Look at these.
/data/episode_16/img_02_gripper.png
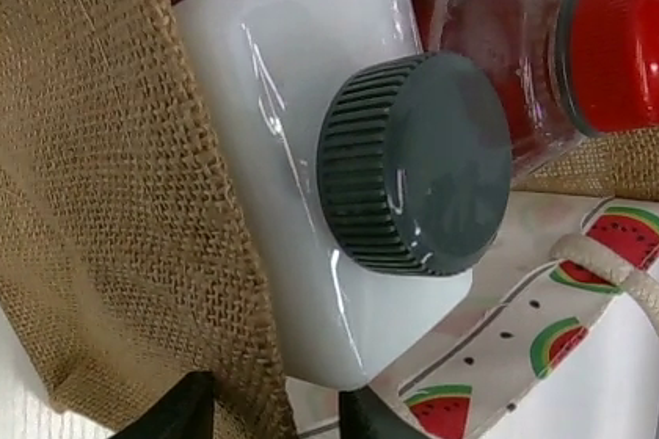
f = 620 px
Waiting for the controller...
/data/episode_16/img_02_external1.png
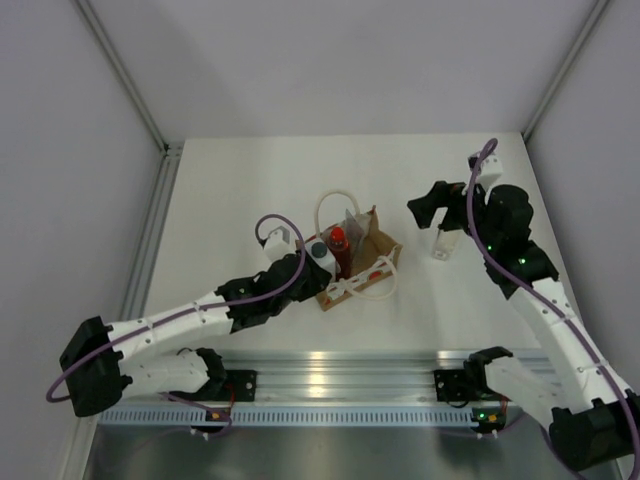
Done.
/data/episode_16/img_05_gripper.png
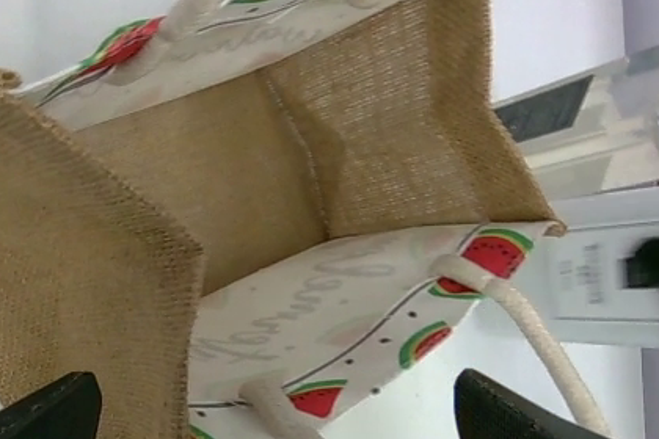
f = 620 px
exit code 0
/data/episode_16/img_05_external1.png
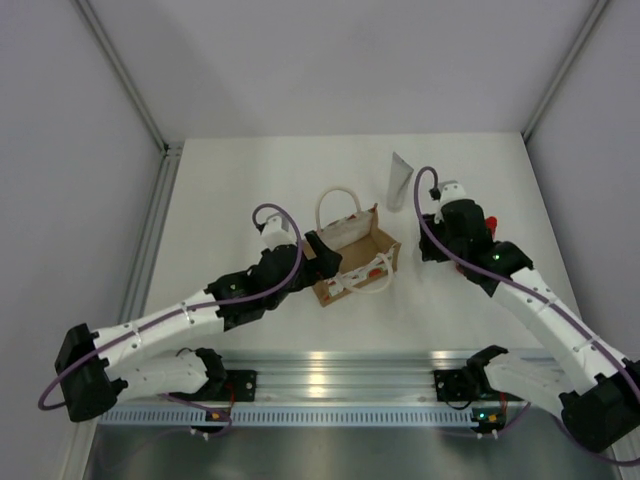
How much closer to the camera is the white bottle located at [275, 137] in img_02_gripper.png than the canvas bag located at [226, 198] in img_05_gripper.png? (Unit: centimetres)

24.1

